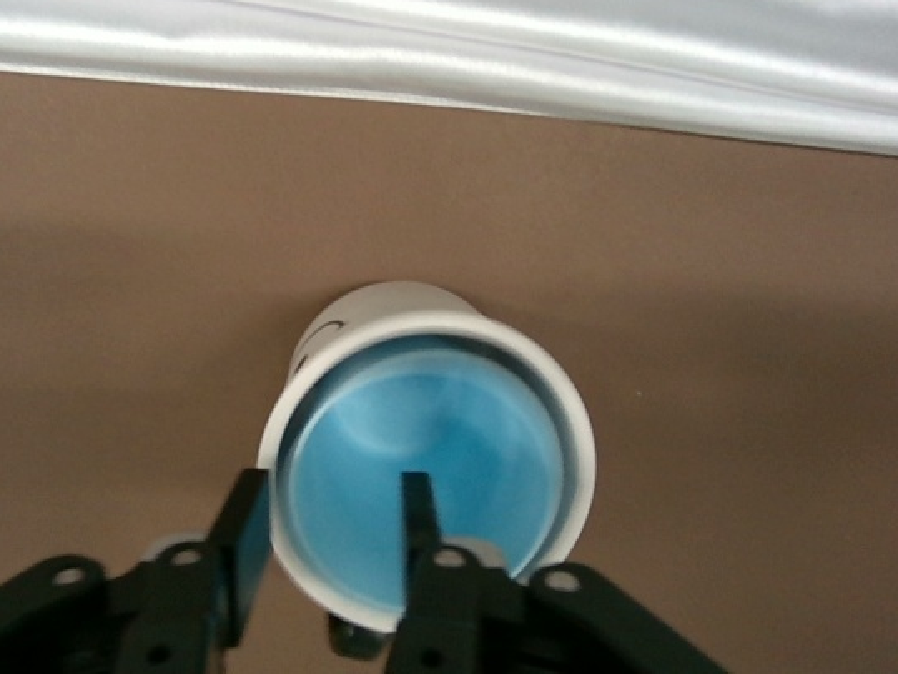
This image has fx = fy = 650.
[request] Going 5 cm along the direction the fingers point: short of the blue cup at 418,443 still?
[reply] no
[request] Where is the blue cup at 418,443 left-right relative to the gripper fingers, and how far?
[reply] Something like 23 mm to the right.
